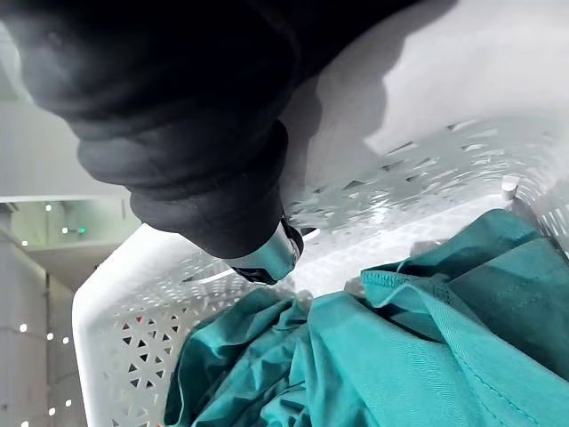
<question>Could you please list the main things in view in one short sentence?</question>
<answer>There is a teal cloth, a white basket with holes, and a robot arm in a black cover with a silver tip.</answer>
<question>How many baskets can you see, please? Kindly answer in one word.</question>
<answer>One</answer>
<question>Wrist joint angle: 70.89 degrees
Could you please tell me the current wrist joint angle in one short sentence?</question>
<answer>The wrist joint angle is 70.89 degrees.</answer>
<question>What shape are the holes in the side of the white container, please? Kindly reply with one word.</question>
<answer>Triangular</answer>
<question>I want to know how far the teal garment near (399, 346) is from the camera. Roughly is fine.</question>
<answer>0.12 m</answer>
